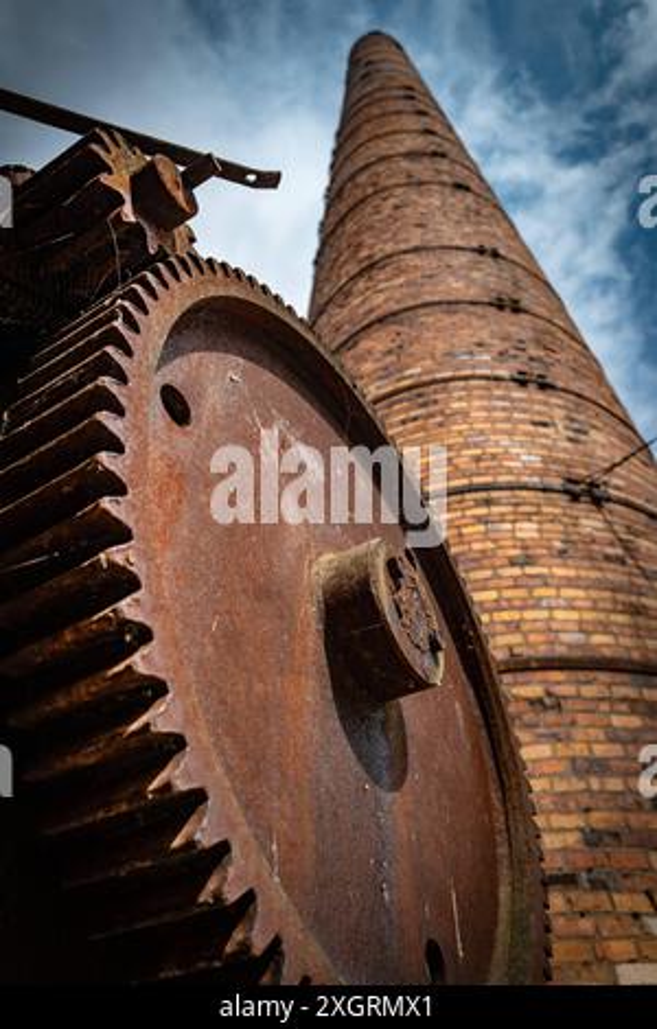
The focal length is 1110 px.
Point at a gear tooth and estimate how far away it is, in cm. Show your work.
Location: (147, 887)
Opposite edges: (75, 907), (226, 863)
Apparent size = √((226 - 75)² + (907 - 863)²) = 157 px
Real size ≈ 12.0 cm
Distance from the camera = focal length × real size / apparent size = 1110 × 12.0 / 157 = 84.8 cm
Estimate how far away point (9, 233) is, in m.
1.12
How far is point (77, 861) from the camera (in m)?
0.87
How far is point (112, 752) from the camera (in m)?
0.83
